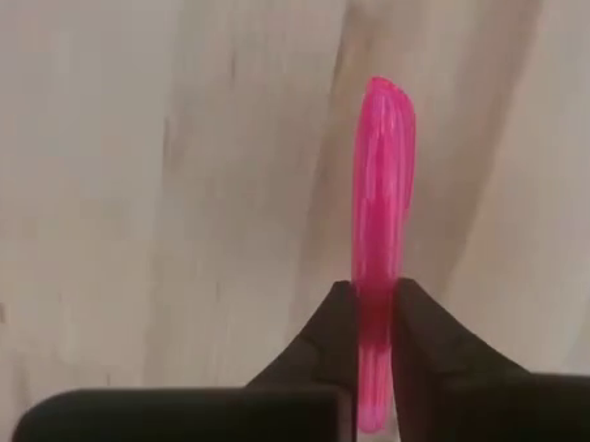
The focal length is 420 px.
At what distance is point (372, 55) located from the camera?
0.388 ft

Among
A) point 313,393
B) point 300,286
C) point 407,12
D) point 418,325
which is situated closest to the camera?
point 313,393

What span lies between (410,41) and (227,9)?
0.052 metres

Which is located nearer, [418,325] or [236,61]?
[418,325]

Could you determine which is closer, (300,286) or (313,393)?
(313,393)

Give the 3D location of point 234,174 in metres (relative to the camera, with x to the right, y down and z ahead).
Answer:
(-0.018, -0.014, 0.132)

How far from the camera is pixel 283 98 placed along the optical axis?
124mm

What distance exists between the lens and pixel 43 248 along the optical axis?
146 millimetres

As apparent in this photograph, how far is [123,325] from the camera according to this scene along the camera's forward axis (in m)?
0.149

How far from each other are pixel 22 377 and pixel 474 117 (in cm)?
17.9

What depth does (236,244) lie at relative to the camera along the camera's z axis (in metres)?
0.137

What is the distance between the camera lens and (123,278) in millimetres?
145

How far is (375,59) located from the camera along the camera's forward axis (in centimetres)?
11.8

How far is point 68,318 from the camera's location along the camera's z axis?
5.96 inches

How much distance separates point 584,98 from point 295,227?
91mm

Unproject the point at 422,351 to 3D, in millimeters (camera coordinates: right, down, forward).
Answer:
(21, 21, 66)

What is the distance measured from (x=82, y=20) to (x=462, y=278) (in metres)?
0.137

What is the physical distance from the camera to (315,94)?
123mm

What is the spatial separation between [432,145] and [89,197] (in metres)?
0.108

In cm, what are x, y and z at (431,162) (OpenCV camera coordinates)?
(4.1, -1.7, 12.3)

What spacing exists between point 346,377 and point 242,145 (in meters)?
0.086

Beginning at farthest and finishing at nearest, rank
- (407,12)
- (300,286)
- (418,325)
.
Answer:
1. (300,286)
2. (407,12)
3. (418,325)

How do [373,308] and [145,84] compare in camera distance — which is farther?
[145,84]
